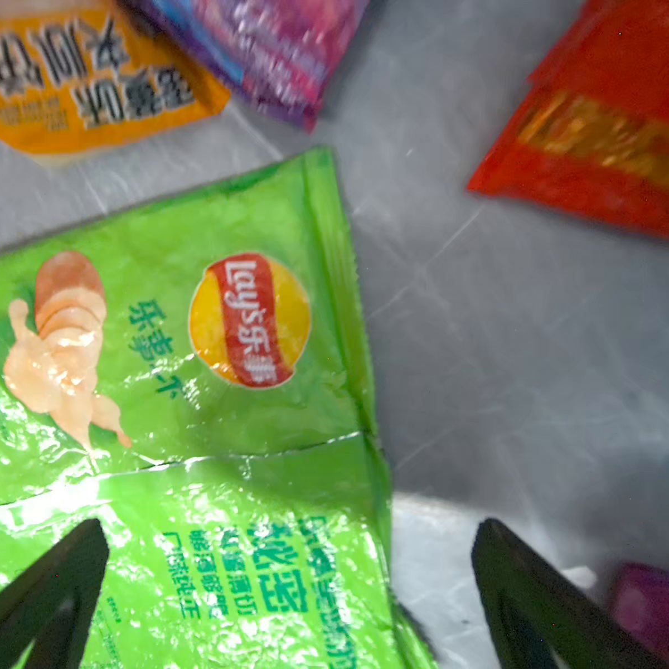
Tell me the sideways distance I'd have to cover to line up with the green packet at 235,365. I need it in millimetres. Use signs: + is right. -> -15
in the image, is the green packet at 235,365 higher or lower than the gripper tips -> higher
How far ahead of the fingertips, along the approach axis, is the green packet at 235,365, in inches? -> 1.4
